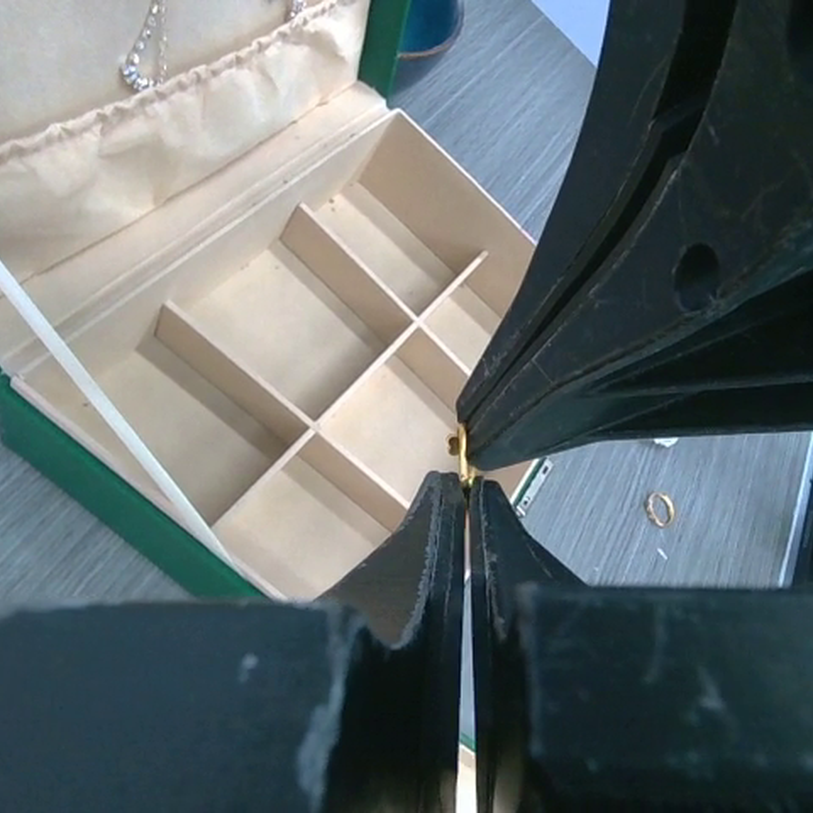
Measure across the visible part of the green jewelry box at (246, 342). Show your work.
True size ≈ 23.7 cm
Endpoints: (41, 470), (486, 195)
Apparent size = √((486 − 41)² + (470 − 195)²) = 523 px
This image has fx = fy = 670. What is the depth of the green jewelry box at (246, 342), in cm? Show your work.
Distance from the camera = focal length × true size ÷ apparent size = 670 × 23.7 ÷ 523 = 30.4 cm
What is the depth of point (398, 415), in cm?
33.9
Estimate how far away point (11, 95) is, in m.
0.180
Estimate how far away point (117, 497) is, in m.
0.227
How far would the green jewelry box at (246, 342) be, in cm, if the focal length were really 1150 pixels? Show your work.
Distance from the camera = focal length × true size ÷ apparent size = 1150 × 23.7 ÷ 523 = 52.1 cm
